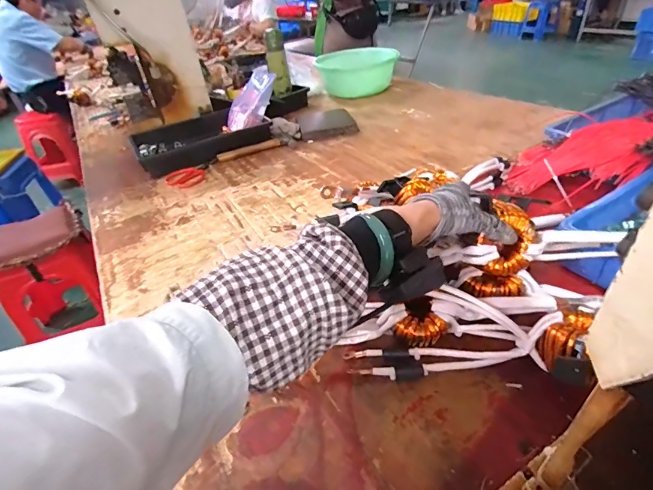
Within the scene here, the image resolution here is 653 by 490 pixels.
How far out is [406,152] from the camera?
0.901 meters

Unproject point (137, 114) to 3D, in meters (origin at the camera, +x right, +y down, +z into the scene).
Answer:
(-0.625, -0.430, 1.212)

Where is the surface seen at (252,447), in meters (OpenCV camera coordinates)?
(-0.078, 0.213, 0.387)

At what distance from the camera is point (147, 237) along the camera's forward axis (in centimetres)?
72.9

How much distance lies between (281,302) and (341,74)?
1263mm

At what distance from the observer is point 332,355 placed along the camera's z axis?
0.460 m

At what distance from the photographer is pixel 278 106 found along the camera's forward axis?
119.5 centimetres

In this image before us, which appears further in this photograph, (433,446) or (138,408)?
(433,446)

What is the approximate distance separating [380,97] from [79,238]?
120.1 centimetres

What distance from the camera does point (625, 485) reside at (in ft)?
0.542

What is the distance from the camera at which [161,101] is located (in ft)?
3.993

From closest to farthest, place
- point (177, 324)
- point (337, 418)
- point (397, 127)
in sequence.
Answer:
point (177, 324)
point (337, 418)
point (397, 127)

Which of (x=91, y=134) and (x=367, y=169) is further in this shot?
(x=91, y=134)

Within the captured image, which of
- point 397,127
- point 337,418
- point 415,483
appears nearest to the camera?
point 415,483

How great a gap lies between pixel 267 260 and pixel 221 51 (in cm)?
217.2

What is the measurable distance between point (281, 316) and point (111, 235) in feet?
2.138

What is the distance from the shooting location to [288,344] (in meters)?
0.243

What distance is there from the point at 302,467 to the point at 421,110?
1052 millimetres

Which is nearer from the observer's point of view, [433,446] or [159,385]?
[159,385]

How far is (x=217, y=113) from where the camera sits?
1211 mm

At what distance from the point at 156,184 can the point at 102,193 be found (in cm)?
13.0

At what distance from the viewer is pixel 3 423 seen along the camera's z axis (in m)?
0.145

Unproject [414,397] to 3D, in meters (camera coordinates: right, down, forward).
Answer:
(0.099, 0.171, 0.411)
